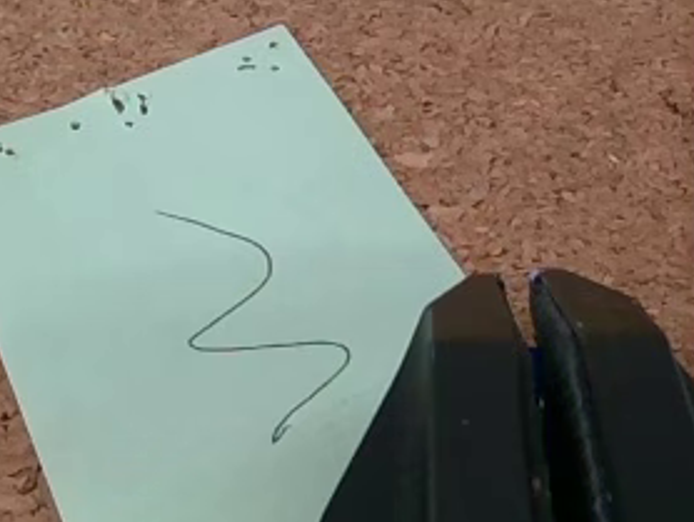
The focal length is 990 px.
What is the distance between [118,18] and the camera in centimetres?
14.5

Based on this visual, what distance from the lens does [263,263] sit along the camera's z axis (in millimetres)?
120

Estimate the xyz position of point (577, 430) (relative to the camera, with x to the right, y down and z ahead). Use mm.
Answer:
(17, 13, 72)

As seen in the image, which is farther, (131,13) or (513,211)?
(131,13)

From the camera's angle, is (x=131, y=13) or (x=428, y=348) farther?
(x=131, y=13)

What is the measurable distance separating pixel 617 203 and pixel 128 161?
0.064 meters

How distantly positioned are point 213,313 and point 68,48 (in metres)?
0.051

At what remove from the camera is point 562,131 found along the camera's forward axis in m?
0.131

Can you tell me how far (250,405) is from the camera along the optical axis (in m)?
0.110

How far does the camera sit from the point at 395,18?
0.144 m

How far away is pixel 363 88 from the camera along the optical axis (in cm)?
13.6

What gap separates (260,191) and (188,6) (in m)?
0.038

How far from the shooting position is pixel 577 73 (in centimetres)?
13.7

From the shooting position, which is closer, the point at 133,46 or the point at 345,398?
the point at 345,398

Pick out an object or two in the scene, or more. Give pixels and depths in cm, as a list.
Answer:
- green note (171,343): 11.4 cm

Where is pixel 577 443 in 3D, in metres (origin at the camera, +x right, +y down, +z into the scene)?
(0.017, 0.013, 0.072)

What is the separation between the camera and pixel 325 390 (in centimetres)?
11.0
